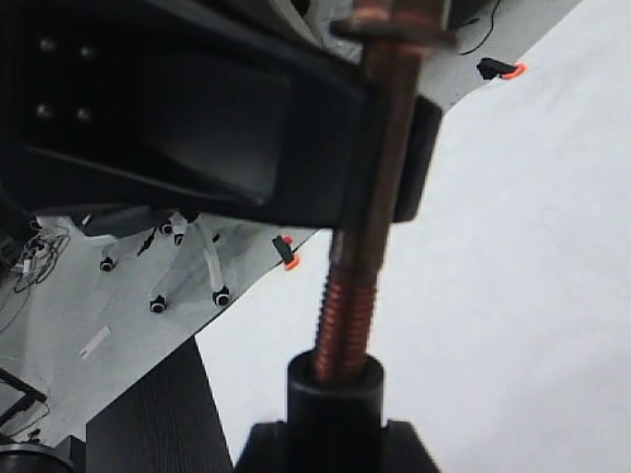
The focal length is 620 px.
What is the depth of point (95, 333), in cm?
252.8
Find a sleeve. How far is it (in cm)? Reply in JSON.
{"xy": [333, 445], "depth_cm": 10.3}
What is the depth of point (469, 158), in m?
0.574
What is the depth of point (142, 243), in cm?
279.3
